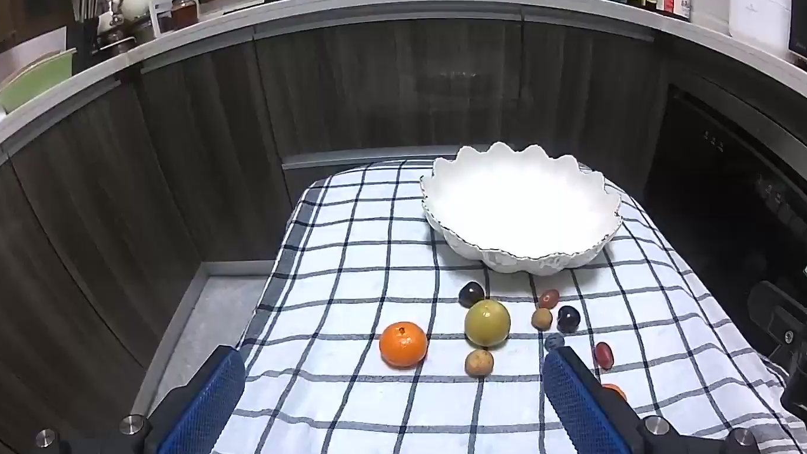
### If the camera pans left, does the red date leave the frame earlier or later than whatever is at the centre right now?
Earlier

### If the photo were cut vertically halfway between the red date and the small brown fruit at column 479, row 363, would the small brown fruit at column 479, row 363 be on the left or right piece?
Left

